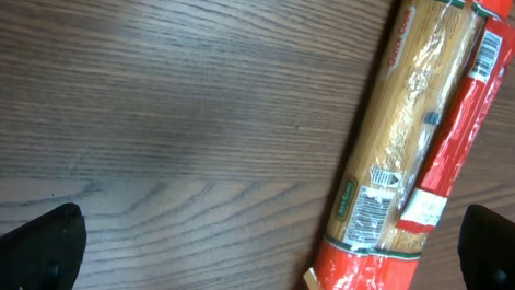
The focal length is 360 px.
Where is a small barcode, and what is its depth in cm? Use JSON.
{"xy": [488, 53], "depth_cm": 23.5}
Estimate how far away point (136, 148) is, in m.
0.21
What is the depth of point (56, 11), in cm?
17.7
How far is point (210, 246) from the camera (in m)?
0.24
